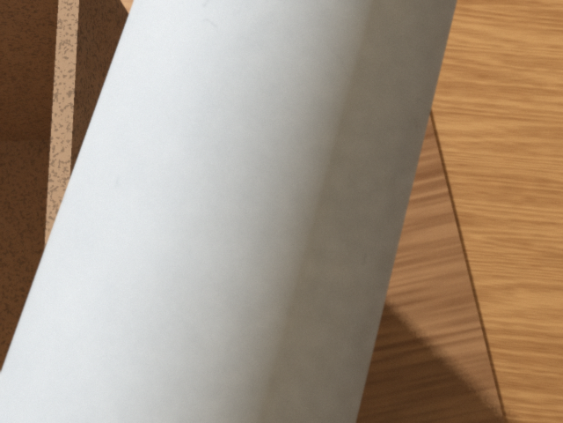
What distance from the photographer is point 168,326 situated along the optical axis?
21.0 cm

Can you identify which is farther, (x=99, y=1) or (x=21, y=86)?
(x=21, y=86)

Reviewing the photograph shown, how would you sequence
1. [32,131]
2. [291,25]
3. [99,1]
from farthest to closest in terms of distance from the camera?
[32,131] > [99,1] > [291,25]

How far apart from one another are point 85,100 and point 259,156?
254mm

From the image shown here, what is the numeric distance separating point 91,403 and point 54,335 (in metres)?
0.018

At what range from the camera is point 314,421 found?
0.217 meters

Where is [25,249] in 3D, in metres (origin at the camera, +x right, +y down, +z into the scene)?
(-0.146, 0.022, 0.667)

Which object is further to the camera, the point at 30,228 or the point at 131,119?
the point at 30,228

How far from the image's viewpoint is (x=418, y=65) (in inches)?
9.81

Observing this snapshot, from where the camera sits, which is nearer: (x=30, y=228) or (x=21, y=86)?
(x=21, y=86)

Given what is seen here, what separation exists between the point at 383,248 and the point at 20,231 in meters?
0.463

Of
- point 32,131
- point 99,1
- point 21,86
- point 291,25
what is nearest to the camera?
point 291,25

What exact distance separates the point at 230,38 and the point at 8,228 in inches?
18.33

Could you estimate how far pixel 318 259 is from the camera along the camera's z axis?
222mm

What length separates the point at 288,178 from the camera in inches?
8.78

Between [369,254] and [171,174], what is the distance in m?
0.043

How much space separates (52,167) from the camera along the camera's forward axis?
442 millimetres

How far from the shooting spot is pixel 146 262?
21.5 cm

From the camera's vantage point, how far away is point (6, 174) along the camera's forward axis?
26.81 inches

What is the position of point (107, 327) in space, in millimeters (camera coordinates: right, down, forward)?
(-31, 21, 211)

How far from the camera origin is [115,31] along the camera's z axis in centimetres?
51.1

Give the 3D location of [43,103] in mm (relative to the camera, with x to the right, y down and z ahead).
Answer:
(-127, -58, 624)

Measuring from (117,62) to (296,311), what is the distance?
0.073 metres
